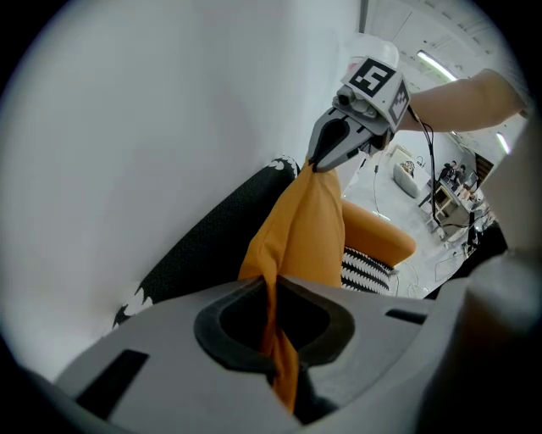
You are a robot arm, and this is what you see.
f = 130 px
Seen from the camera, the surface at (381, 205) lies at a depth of 145.3 cm.
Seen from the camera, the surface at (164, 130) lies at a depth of 9.5 cm.
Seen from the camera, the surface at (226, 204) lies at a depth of 23.3 cm.
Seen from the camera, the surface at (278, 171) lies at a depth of 34.1 cm.
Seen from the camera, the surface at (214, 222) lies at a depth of 20.7 cm.
